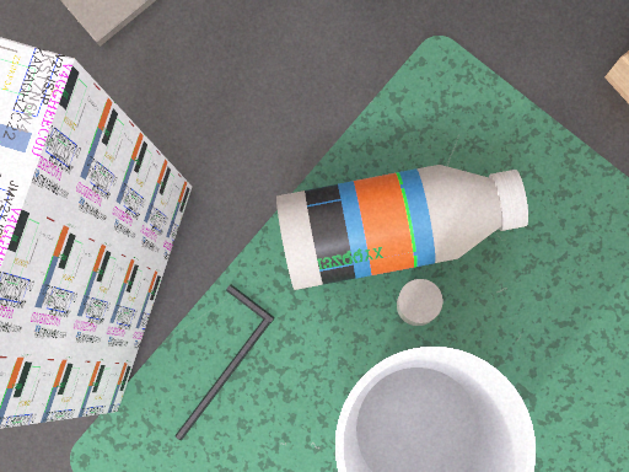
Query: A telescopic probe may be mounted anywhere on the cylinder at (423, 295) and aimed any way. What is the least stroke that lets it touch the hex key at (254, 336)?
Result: 66 millimeters
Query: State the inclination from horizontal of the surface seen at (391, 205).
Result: 10°
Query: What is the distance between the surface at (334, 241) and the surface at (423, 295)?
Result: 55 millimeters
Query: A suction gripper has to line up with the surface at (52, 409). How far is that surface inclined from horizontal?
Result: 90°
